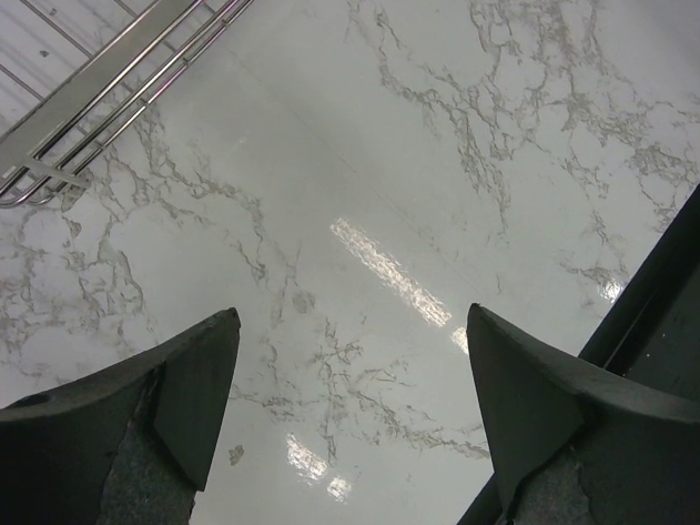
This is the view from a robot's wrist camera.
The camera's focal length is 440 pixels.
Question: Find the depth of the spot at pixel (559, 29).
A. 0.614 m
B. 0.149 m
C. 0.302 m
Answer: C

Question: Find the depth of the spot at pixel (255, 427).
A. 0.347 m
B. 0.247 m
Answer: B

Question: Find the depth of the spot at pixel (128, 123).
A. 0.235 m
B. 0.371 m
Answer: A

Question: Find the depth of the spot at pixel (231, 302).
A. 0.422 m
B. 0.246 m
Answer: B

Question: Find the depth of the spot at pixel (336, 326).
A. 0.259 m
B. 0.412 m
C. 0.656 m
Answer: A

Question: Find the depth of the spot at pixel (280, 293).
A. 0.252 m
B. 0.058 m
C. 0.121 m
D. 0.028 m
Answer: A

